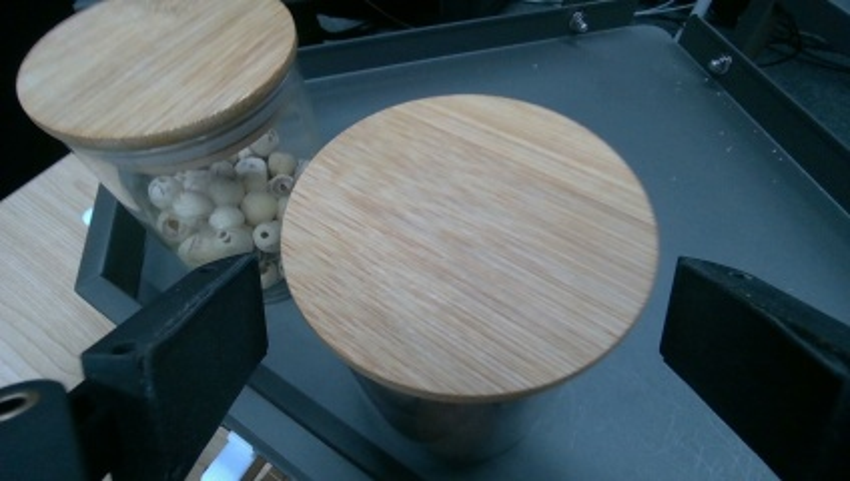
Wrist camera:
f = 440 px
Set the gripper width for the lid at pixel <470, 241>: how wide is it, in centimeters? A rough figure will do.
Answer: 6
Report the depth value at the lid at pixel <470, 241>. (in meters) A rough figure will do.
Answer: 0.08
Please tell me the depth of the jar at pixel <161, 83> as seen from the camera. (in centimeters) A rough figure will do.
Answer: 10
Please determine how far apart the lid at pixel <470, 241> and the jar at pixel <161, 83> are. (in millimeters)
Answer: 83
